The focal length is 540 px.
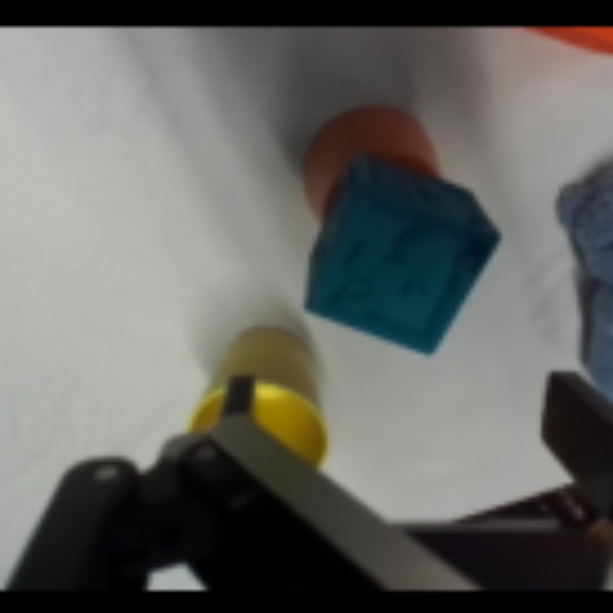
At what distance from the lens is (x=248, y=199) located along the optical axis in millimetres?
322

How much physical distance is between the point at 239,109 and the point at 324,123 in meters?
0.05

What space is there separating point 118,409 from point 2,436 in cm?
9.4

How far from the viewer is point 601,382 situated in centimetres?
33.5

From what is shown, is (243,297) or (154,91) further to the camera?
(243,297)

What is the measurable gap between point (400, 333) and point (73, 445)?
0.978 feet

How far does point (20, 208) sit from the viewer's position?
1.063ft

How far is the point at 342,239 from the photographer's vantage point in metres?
0.19

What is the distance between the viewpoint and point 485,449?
396 millimetres

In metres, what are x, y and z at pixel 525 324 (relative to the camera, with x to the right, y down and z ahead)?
(0.142, 0.012, 0.354)

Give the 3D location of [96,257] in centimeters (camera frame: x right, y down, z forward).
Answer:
(-13.2, -3.1, 33.7)

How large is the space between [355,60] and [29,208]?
209 mm

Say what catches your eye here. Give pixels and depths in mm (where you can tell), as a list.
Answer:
- yellow cup (261, 395)
- orange-red cylinder (369, 149): 234 mm
- blue cube (400, 252): 192 mm

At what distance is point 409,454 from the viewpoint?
0.40 m

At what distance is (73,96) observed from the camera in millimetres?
299

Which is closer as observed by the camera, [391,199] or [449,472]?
[391,199]

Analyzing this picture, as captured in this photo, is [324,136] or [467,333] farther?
[467,333]

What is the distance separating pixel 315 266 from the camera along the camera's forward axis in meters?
0.21
